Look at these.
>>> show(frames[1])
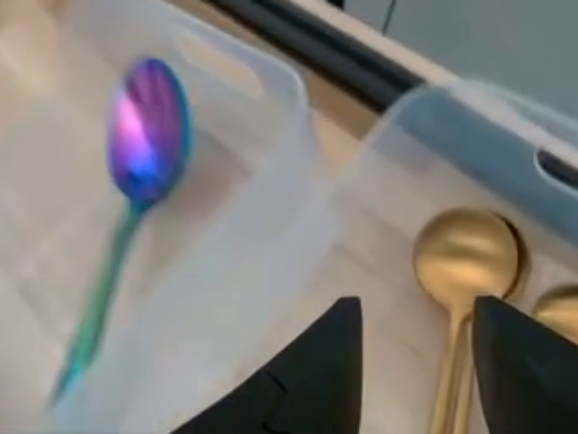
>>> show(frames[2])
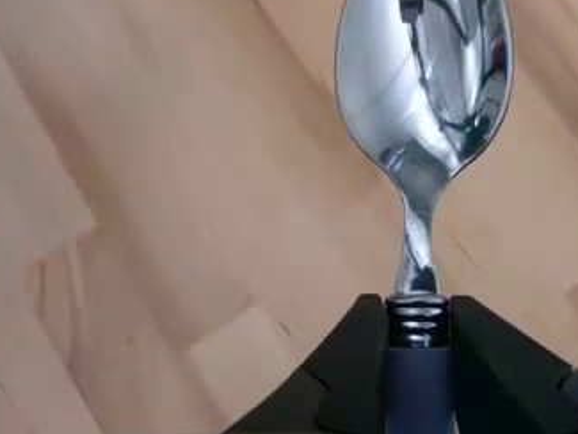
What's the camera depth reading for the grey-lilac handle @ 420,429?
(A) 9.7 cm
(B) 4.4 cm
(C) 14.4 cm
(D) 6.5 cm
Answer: A
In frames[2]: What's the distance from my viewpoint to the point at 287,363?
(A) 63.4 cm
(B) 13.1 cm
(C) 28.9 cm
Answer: C
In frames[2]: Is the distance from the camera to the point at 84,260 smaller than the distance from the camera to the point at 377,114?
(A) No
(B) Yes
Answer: A
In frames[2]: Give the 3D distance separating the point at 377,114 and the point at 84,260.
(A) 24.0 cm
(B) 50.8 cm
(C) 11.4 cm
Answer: A
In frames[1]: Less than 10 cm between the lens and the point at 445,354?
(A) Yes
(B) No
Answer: B
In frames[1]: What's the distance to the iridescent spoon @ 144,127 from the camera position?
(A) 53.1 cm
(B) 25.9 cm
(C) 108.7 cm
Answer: B
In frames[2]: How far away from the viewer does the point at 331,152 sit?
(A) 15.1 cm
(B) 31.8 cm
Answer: B
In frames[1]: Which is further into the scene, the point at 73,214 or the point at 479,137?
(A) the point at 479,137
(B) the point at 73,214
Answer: B
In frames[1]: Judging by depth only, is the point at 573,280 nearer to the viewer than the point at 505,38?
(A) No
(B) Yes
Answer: B
